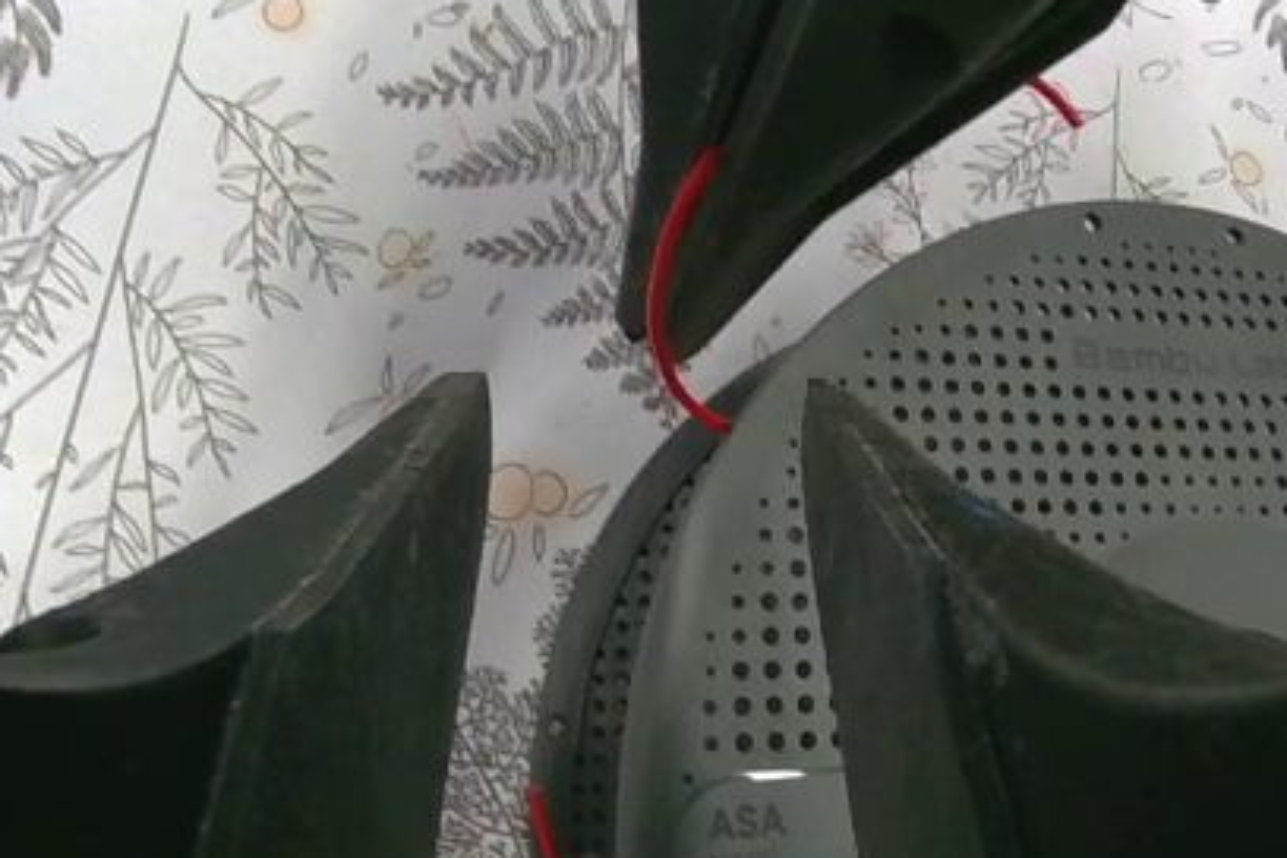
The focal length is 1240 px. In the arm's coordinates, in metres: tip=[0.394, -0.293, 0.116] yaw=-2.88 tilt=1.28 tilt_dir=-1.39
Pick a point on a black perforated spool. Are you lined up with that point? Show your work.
Black perforated spool: pixel (1181, 389)
Where the gripper would land if lowered straight down: (518, 534)
Gap right in the image ≈ 0.098 m
Gap up in the image ≈ 0.017 m
Image right, in the arm's axes = (cos(yaw), sin(yaw)) = (cos(-2.88), sin(-2.88)) = (-0.966, -0.259)
Image up, in the arm's axes = (-sin(yaw), cos(yaw)) = (0.259, -0.966)
Move = gap right × image right + gap up × image up = 0.098 × (-0.966, -0.259) + 0.017 × (0.259, -0.966) = (-0.090, -0.042) m
Target = tip + move = (0.394, -0.293) + (-0.090, -0.042) = (0.304, -0.335) m
Distance to move = √((-0.090)² + (-0.042)²) = 0.099 m
Lined up (within 0.02 m)? 0.099 ≥ 0.02, so no
